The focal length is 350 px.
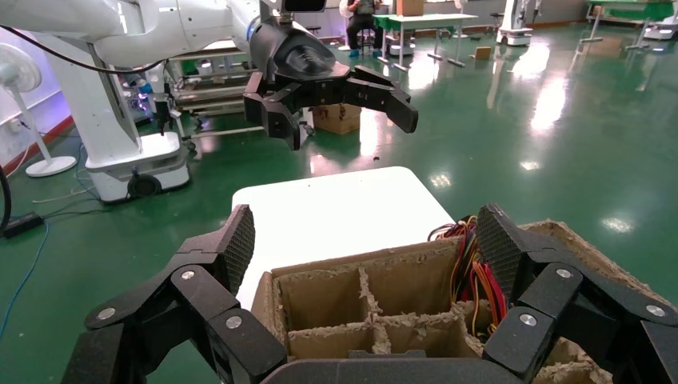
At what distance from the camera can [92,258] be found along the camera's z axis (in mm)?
1936

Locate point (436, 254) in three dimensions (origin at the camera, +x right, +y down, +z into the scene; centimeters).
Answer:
(12.3, 7.6, 44.8)

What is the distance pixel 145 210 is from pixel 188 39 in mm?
2090

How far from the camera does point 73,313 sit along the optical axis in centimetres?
161.0

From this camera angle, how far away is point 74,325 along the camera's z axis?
155.2cm

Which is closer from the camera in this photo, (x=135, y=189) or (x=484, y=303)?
(x=484, y=303)

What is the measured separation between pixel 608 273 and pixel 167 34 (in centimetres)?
69.3

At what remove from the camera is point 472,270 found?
0.435m

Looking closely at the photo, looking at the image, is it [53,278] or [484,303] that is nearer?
[484,303]

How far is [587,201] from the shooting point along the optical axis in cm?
212.2

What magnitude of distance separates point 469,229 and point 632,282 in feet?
0.580

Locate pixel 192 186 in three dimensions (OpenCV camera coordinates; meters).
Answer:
(-1.107, -0.068, 2.586)

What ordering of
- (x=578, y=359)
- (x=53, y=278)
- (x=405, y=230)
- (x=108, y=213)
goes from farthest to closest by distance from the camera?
(x=108, y=213)
(x=53, y=278)
(x=405, y=230)
(x=578, y=359)

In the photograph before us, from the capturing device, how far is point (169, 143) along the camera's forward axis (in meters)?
2.431

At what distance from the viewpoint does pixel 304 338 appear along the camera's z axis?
1.177 ft

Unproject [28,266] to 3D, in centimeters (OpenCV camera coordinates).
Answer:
(-170.2, 38.1, 187.9)

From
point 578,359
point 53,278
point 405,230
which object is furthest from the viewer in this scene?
point 53,278

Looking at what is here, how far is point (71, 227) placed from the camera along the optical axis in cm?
216.4

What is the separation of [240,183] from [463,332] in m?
2.425

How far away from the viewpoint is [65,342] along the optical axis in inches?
58.24

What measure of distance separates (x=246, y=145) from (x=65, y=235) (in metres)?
1.537

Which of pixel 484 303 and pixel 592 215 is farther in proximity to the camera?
pixel 592 215

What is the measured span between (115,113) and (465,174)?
2.304 m
